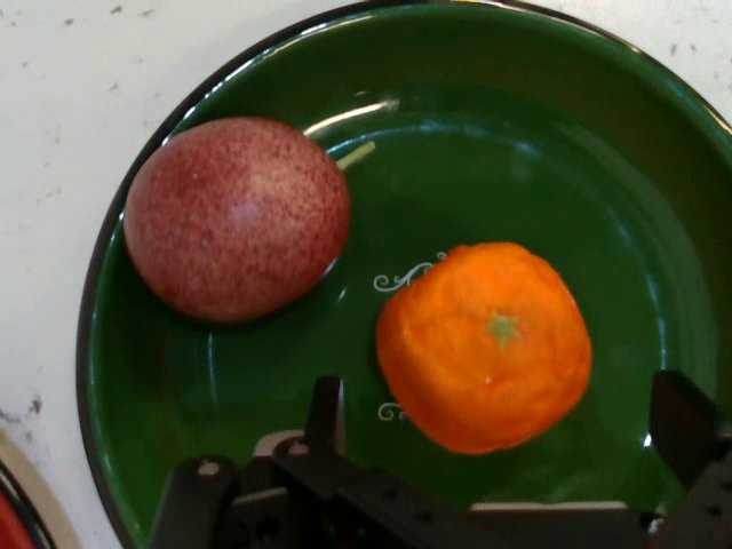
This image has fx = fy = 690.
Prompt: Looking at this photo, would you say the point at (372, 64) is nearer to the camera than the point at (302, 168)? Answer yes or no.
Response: No.

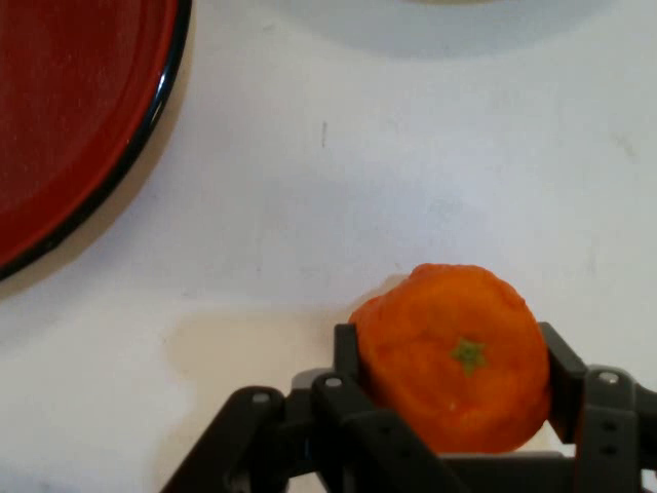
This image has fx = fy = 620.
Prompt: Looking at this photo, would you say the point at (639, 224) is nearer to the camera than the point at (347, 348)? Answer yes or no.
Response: No.

